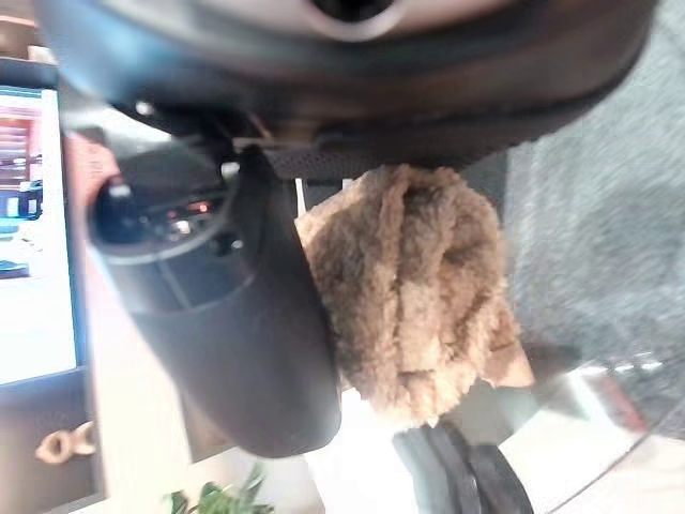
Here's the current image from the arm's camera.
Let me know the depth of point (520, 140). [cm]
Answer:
6.3
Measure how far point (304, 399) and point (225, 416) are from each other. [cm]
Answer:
1.9
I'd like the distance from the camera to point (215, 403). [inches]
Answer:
2.9
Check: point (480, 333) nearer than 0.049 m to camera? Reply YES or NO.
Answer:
NO.
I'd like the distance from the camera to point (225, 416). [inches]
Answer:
3.0
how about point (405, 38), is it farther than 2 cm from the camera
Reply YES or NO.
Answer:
YES.
